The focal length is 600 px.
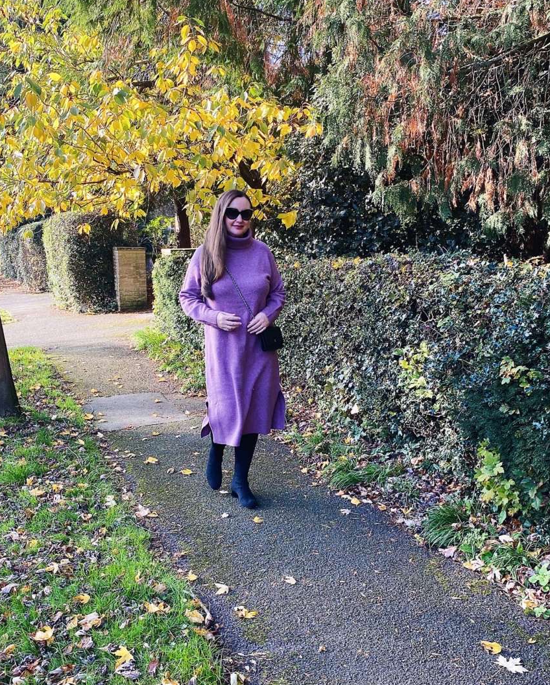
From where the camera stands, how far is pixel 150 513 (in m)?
3.93

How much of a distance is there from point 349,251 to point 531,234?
212 centimetres

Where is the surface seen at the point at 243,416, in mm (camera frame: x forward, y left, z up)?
(3743, 195, -462)

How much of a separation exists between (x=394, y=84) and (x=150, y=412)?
13.0ft

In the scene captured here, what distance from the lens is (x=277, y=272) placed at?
12.9 feet

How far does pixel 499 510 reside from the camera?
3.55m

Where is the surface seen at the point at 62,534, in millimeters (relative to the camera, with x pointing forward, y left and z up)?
(3597, 1273, -1153)

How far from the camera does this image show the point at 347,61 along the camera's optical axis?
574cm

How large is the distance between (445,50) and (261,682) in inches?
195

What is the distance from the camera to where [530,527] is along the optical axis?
3278 mm

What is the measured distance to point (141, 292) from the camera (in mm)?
15459

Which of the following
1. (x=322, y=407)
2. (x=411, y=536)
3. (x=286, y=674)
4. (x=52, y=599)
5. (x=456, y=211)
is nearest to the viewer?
(x=286, y=674)

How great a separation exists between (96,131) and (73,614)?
188 inches

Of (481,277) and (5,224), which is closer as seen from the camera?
(481,277)

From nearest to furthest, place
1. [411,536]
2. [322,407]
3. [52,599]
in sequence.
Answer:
[52,599] → [411,536] → [322,407]

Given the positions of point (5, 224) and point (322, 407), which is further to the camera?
point (5, 224)

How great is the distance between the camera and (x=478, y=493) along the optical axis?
369 centimetres

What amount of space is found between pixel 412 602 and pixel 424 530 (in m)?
0.71

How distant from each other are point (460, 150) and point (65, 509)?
4658 millimetres

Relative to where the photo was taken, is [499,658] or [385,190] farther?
[385,190]

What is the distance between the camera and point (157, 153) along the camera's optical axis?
6.56m

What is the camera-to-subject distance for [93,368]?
8.50 m

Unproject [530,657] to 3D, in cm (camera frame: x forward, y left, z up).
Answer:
(257, -109, -134)
